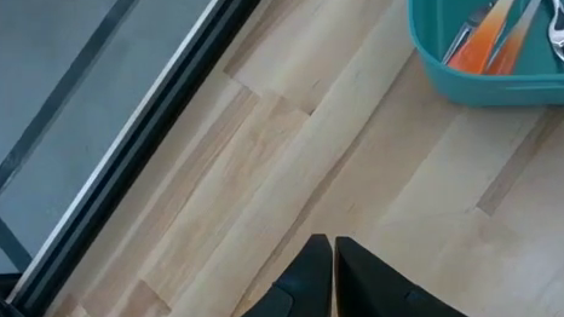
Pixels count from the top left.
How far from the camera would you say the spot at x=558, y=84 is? 18.7 cm
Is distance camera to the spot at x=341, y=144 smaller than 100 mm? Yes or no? no
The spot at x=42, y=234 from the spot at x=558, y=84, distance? 163.9 cm
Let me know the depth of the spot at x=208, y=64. 33.3 cm
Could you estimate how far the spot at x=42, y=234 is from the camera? 144.0 cm
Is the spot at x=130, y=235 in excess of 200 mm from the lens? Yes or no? yes
